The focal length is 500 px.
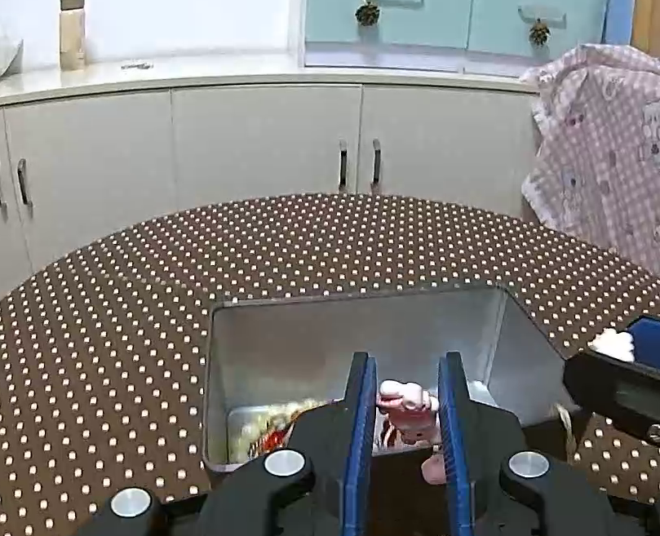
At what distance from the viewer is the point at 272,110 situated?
93.3cm

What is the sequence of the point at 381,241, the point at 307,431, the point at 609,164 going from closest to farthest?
the point at 307,431 → the point at 381,241 → the point at 609,164

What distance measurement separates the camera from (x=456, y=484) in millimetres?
76

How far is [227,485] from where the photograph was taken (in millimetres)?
75

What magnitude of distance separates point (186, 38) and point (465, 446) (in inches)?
54.83

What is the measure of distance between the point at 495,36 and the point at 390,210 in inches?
30.40

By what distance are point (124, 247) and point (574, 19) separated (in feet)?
3.643

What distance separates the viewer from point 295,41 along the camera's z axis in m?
1.060

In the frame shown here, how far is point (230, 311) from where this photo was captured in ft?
0.716

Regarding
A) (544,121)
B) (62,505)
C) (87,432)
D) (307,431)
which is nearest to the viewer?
(307,431)

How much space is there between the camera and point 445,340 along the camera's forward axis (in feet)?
0.808

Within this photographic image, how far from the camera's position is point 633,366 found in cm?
11.6

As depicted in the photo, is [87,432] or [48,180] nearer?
[87,432]

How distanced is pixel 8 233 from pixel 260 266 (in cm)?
87.1

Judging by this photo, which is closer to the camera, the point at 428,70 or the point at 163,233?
the point at 163,233

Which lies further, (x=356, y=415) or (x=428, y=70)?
(x=428, y=70)

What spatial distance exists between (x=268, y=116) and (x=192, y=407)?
0.777m

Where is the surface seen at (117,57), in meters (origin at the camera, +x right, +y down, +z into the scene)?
(-0.611, -0.566, 1.229)

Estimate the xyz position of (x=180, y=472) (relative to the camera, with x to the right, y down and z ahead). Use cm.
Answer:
(-7.2, 9.4, 21.4)

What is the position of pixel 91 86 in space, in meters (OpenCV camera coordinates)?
(-0.471, -0.338, 0.853)

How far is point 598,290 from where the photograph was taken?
353 mm

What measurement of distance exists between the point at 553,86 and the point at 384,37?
0.385m

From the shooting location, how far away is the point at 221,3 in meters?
1.206
